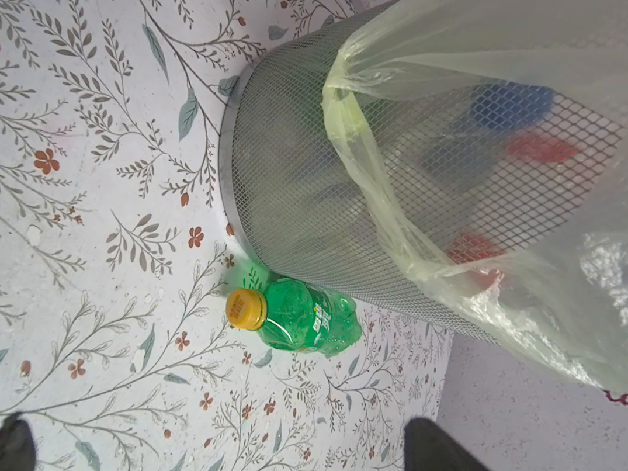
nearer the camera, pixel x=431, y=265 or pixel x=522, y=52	Pixel x=522, y=52
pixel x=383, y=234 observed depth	9 inches
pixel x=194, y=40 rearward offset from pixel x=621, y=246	5 inches
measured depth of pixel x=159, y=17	10 inches
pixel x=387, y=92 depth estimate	8 inches
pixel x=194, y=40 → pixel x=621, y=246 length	11 inches
